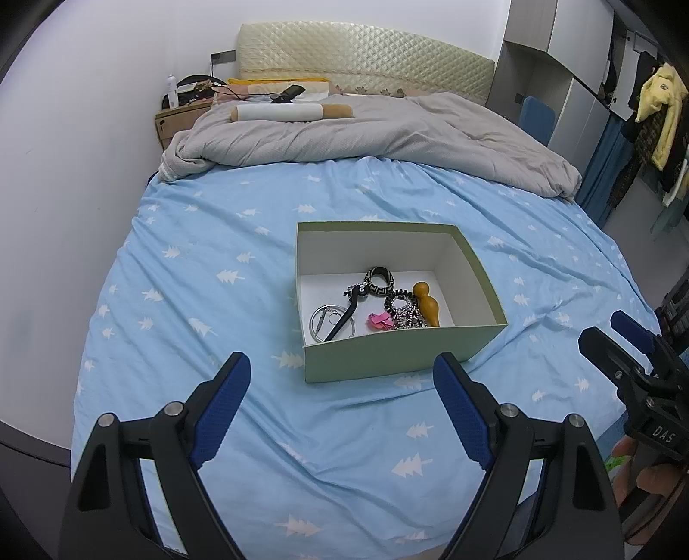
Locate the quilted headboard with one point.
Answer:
(367,55)

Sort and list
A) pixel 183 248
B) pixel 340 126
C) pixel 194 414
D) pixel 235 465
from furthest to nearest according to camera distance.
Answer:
pixel 340 126
pixel 183 248
pixel 235 465
pixel 194 414

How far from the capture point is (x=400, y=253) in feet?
1.311

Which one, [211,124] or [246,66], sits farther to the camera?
[246,66]

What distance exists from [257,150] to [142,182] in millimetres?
925

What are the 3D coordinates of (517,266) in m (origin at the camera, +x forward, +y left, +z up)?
(0.484, -0.384, 0.038)

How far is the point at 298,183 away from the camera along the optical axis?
57.6cm

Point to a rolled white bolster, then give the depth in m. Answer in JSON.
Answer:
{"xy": [289, 112], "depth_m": 0.719}

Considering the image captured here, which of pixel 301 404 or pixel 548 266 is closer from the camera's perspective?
pixel 301 404

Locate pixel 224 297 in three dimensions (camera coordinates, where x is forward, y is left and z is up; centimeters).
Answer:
(37.1, 17.5, -2.1)

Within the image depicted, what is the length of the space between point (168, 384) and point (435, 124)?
110.1 centimetres

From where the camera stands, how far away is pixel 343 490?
0.738ft

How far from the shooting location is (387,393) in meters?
0.302

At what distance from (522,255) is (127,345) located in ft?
2.526

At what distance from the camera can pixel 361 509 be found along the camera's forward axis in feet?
0.692

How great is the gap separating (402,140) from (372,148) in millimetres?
98

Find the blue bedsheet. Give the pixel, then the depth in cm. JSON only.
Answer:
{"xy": [215, 241], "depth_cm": 44.3}

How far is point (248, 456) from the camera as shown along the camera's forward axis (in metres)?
0.238

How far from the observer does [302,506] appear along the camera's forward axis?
0.684ft

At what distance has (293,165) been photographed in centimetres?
63.3
